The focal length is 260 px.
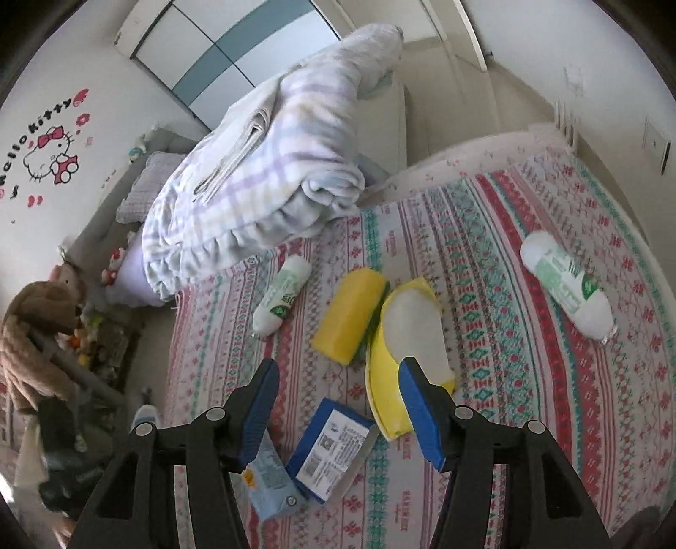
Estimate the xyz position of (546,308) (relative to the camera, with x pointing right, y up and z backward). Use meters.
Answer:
(0.187, -0.012, -0.179)

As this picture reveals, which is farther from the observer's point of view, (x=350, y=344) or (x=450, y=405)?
(x=350, y=344)

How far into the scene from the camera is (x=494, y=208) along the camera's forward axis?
251mm

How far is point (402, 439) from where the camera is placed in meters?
0.197

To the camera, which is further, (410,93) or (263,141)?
(410,93)

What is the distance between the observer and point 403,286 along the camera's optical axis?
0.646ft

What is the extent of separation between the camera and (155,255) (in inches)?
19.85

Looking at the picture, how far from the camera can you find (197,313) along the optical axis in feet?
1.506

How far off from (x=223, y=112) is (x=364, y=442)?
2999 millimetres

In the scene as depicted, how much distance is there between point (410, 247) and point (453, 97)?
146.8 cm

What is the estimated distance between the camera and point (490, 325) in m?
0.204

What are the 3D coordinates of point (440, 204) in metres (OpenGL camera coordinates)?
(0.127, 0.114, -0.294)

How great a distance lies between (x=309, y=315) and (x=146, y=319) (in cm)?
188.4

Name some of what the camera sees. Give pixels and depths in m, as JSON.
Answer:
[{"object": "bed", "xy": [528, 220], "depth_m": 0.221}]

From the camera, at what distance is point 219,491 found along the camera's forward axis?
0.044m

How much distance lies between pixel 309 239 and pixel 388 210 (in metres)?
0.126

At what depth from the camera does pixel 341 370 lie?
0.256m

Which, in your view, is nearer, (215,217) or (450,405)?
(450,405)
